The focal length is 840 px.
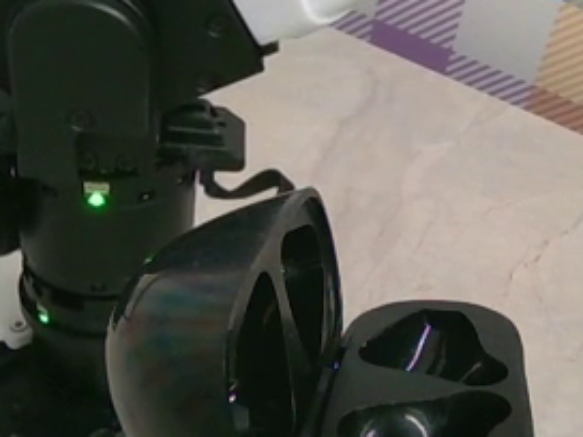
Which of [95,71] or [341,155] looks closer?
[95,71]

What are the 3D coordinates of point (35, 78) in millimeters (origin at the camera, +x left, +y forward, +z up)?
(61, 215, 34)

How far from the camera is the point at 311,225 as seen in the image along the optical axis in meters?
0.10

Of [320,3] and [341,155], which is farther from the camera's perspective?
[341,155]

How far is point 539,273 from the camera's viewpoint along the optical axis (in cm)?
55.6

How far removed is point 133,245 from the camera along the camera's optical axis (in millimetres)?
272

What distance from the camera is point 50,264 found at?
0.916ft

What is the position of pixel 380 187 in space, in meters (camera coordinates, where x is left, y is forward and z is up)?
(-0.065, 0.608, 0.023)

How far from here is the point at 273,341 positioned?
0.08 m

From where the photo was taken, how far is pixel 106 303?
28.8 cm

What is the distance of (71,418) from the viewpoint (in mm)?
311

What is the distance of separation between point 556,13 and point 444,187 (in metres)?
0.24

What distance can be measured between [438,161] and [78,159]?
0.44m

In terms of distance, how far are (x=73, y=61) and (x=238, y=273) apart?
153mm

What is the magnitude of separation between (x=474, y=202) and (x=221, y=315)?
0.56 m

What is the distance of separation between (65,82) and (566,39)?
0.62 m

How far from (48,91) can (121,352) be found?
0.519 ft

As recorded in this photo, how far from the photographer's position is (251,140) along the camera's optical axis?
0.63 meters

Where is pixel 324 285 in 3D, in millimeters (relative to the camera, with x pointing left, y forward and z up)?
(-4, 97, -8)

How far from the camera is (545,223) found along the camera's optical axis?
0.60 metres
